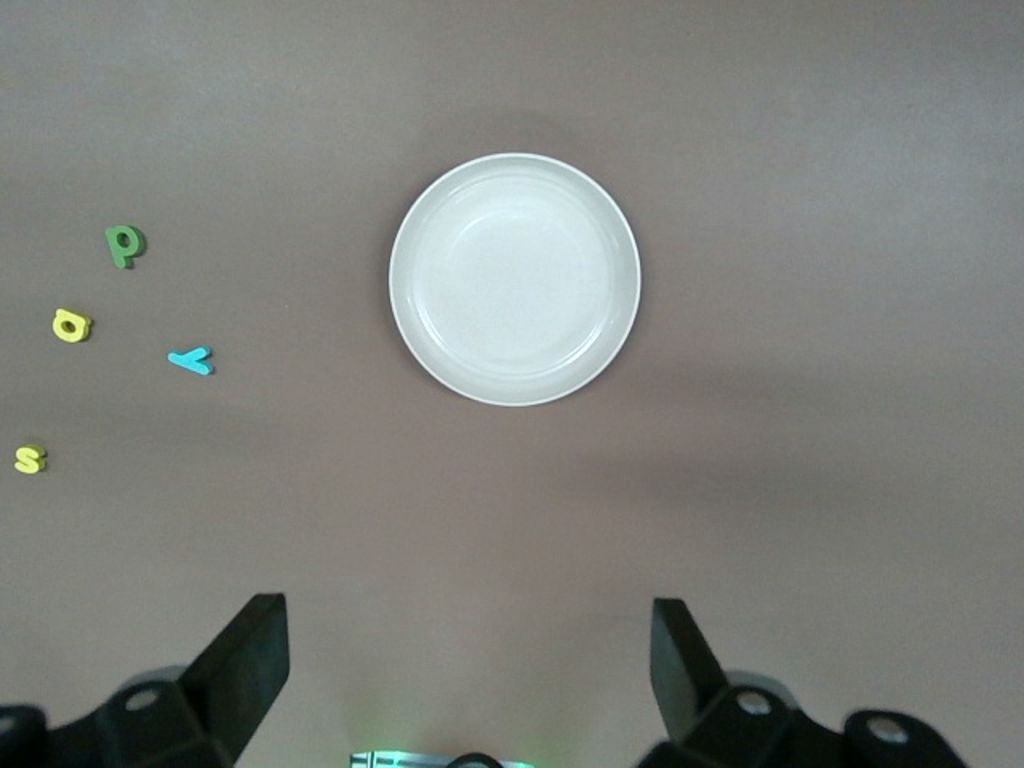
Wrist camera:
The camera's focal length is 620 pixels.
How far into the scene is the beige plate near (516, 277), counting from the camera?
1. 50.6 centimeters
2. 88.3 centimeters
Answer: 1
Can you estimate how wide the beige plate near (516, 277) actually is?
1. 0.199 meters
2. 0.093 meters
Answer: 1
